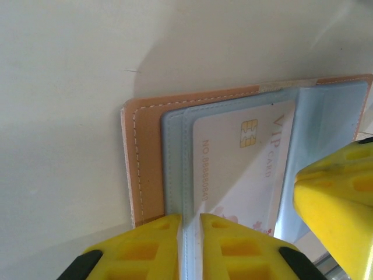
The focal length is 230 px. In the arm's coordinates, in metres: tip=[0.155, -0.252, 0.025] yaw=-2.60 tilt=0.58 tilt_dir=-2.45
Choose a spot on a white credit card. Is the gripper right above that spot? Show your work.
White credit card: at (239, 164)
Going straight down, the gripper lands at: (188, 222)
Gap right in the image ≈ 0.025 m
Gap up in the image ≈ 0.020 m
Image right, in the arm's axes = (cos(yaw), sin(yaw)) = (cos(-2.60), sin(-2.60)) = (-0.857, -0.516)
Image up, in the arm's axes = (-sin(yaw), cos(yaw)) = (0.516, -0.857)
Move = gap right × image right + gap up × image up = 0.025 × (-0.857, -0.516) + 0.020 × (0.516, -0.857) = (-0.011, -0.030) m
Target = tip + move = (0.155, -0.252) + (-0.011, -0.030) = (0.144, -0.282) m
Length of the move = √((-0.011)² + (-0.030)²) = 0.032 m
Lined up (within 0.02 m)? 0.032 ≥ 0.02, so no
